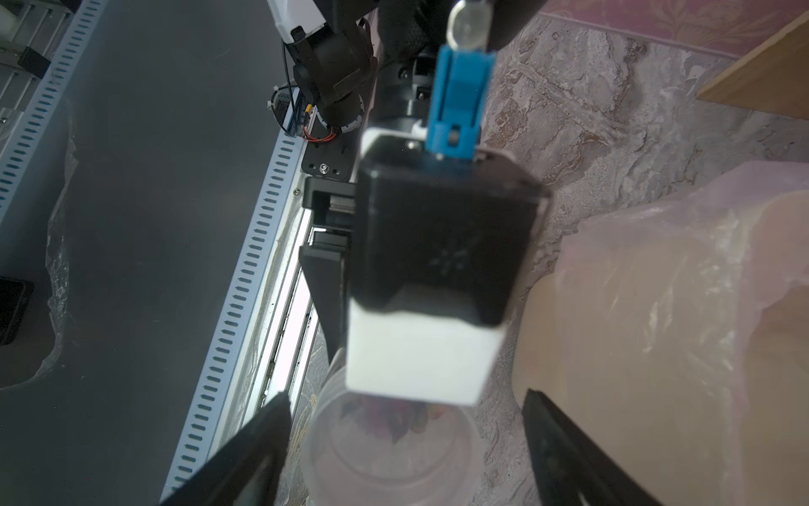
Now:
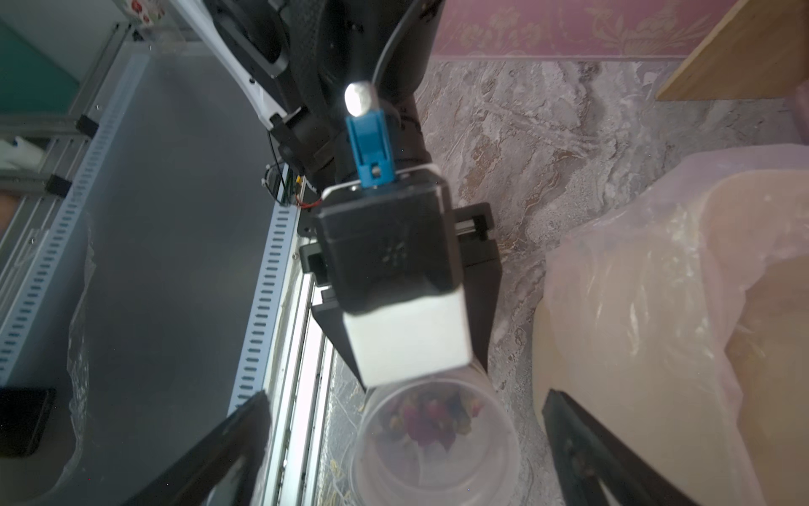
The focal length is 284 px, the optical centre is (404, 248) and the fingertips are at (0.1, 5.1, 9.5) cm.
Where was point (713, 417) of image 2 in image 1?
[716, 422]
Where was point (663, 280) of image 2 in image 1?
[697, 286]
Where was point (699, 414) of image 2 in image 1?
[701, 418]
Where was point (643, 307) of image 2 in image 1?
[666, 308]
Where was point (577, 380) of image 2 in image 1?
[571, 364]
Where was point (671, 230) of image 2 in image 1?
[715, 237]
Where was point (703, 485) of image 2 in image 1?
[682, 486]
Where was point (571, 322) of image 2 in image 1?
[579, 309]
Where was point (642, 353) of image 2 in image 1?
[655, 351]
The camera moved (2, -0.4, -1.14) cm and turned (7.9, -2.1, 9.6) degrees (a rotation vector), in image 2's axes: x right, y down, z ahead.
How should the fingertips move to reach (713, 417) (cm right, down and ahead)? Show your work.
Match in image 1: (716, 422)
Lens distortion: small
Without the rotation = (716, 422) rotated by (-7.9, 2.1, -9.6) degrees = (803, 425)
Parallax in x = 803 - 713 = 90 px
Pixels from centre = 803 - 404 = 399 px
Depth = (focal length · move right - pixels from centre · move ahead) / parallax = (284 · 2 - 399 · (-1.14)) / 90 = (568 - (-454.86)) / 90 = 1022.86 / 90 = 11.4 cm
Right of the camera ≈ 12.4 cm
Down from the camera ≈ 6.4 cm
From the fingertips = (right, down, depth) - fingertips = (12.4, 6.4, 11.4) - (0.1, 5.1, 9.5) = (12.3, 1.3, 1.9) cm
Is that point where the fingertips would close? no
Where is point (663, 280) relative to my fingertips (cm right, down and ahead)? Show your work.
Match in image 1: (697, 286)
Lens distortion: small
Without the rotation = (697, 286) rotated by (-7.9, 2.1, -9.6) degrees = (730, 275)
Parallax in x = 730 - 663 = 67 px
Pixels from centre = 730 - 404 = 326 px
Depth = (focal length · move right - pixels from centre · move ahead) / parallax = (284 · 2 - 326 · (-1.14)) / 67 = (568 - (-371.64)) / 67 = 939.64 / 67 = 14.0 cm
Right of the camera = (x - centre x) · depth / focal length = (663 - 404) · 14.0 / 284 = 12.8 cm
Down from the camera = (y - centre y) · depth / focal length = (280 - 248) · 14.0 / 284 = 1.6 cm
From the fingertips = (right, down, depth) - fingertips = (12.8, 1.6, 14.0) - (0.1, 5.1, 9.5) = (12.7, -3.5, 4.5) cm
Is that point where the fingertips would close? no
